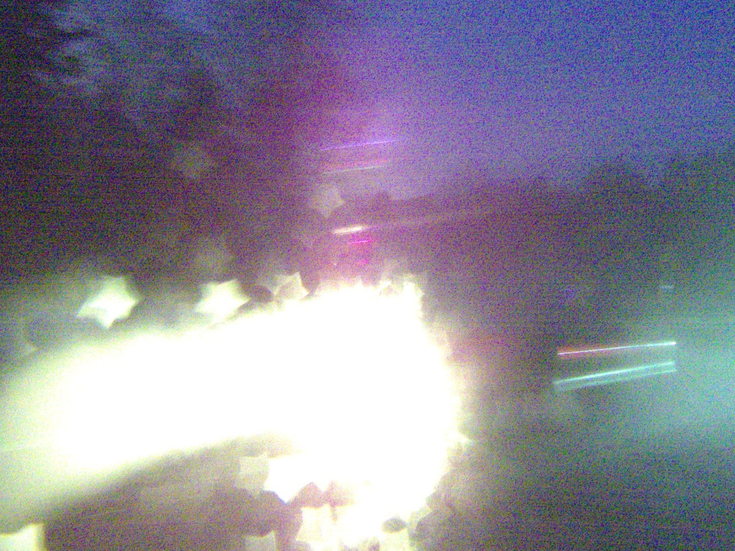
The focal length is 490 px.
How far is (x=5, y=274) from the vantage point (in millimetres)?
13133

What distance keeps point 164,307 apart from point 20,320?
3637 mm

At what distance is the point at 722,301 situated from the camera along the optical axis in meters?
21.8

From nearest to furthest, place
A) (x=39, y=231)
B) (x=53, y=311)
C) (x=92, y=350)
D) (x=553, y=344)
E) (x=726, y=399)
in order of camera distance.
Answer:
(x=553, y=344), (x=726, y=399), (x=92, y=350), (x=53, y=311), (x=39, y=231)

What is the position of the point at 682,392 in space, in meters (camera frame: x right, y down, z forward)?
(3.22, 1.15, 5.02)

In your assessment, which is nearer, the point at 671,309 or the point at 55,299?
the point at 55,299

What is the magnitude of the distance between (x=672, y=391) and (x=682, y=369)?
0.84ft

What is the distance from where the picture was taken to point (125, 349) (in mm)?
9498

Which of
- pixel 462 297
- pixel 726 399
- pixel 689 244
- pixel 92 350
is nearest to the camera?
pixel 462 297

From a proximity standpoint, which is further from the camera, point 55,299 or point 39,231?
point 39,231

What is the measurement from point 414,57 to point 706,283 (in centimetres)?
5007

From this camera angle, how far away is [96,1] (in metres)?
1.19

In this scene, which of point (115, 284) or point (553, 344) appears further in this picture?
point (115, 284)

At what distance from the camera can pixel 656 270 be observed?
4419 cm

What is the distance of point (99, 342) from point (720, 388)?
1144 cm

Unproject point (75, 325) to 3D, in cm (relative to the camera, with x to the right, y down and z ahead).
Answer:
(-713, 118, 1194)

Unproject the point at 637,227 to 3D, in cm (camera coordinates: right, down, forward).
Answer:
(2666, -457, 4879)

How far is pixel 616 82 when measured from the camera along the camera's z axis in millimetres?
1157

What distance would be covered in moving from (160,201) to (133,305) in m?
3.62

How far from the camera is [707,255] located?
142ft

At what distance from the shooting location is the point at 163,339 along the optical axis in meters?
11.0

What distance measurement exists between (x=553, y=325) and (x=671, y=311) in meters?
16.6

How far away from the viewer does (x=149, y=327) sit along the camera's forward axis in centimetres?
1307
